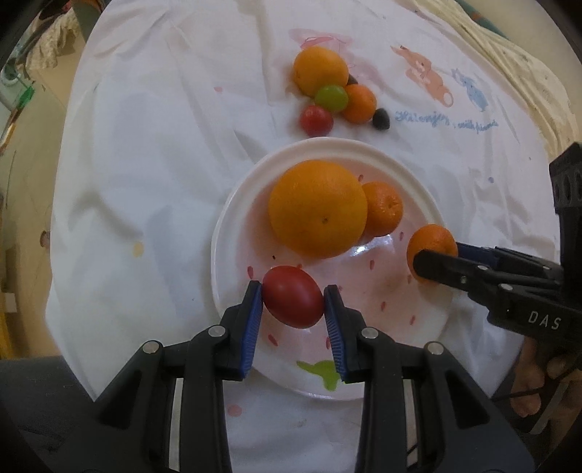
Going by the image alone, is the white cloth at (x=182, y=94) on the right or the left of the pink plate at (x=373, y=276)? left
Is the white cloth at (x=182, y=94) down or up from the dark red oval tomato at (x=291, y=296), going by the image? up
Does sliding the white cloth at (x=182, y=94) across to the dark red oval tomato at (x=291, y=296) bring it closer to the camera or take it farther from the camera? closer
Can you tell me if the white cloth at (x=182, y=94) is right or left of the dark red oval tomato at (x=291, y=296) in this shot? left
